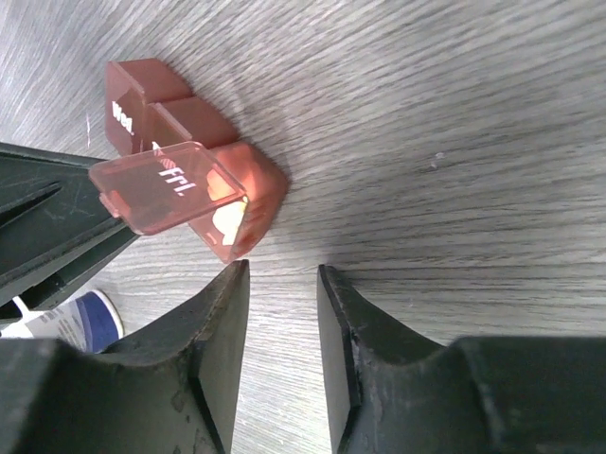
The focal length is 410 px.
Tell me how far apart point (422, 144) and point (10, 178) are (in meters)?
0.138

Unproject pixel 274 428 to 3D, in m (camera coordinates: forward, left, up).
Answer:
(0.228, 0.016, -0.114)

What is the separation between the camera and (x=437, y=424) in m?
0.044

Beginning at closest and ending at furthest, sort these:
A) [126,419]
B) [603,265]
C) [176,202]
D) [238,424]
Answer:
[126,419], [603,265], [176,202], [238,424]

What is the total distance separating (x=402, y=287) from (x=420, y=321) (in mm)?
12

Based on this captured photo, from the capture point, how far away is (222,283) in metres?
0.123

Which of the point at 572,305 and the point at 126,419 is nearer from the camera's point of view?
the point at 126,419

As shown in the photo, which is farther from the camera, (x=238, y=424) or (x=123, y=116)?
(x=238, y=424)

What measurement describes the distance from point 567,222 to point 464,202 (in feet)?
0.076

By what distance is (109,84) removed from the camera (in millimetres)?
159

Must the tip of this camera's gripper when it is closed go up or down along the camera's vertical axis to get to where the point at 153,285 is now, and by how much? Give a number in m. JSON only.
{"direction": "down", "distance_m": 0.021}

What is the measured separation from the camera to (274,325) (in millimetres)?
189

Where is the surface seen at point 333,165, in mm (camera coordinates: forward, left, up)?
(131, -10, 20)

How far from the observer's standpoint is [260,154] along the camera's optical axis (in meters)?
0.149

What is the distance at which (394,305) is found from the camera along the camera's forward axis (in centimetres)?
13.7

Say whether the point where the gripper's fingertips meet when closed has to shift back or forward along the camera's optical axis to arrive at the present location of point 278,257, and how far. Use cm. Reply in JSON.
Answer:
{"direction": "forward", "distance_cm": 1.9}

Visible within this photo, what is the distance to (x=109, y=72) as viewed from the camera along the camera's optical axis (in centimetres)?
15.7

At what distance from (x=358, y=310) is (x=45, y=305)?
0.146 meters

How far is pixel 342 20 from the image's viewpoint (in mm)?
111

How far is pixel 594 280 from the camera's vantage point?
0.095m

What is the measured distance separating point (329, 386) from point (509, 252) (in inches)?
2.34

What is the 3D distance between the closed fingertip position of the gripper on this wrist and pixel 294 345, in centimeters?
5.1

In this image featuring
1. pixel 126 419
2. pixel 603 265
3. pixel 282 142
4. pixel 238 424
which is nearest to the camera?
pixel 126 419

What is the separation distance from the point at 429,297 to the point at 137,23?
0.525 ft

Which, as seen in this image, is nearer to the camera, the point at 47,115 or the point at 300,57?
the point at 300,57

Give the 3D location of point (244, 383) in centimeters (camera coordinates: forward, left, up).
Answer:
(23.2, 3.3, -9.0)

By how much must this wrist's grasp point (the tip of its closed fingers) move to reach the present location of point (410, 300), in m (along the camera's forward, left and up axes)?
(-0.018, -0.043, -0.006)
